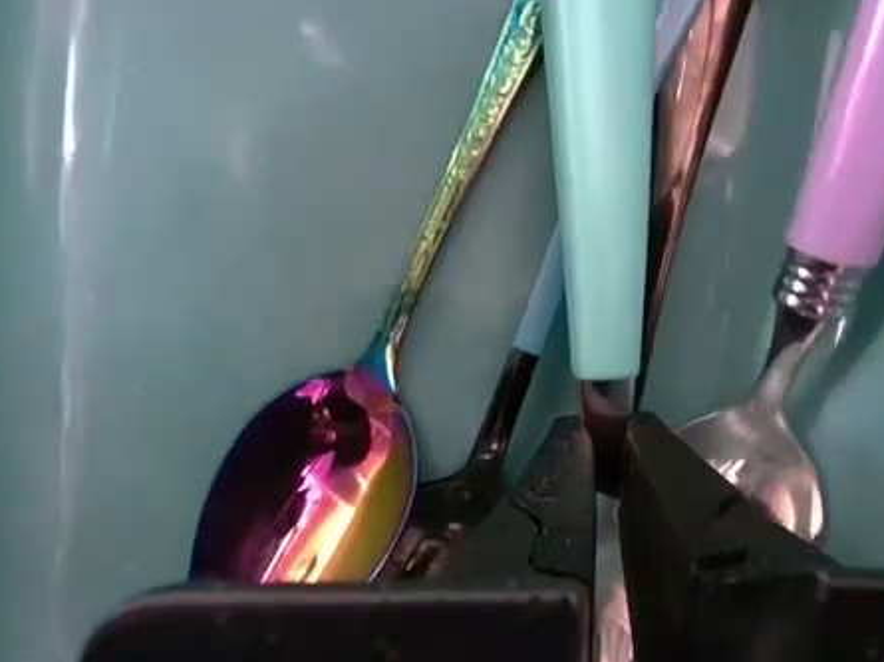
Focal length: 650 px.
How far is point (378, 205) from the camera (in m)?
0.118
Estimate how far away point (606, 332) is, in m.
0.101
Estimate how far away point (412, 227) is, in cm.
11.8
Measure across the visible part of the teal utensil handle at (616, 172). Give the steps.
Physical size ≈ 1.5 cm
Endpoints: (555, 172), (650, 172)
Size in the image = 650 − 555 = 95 px
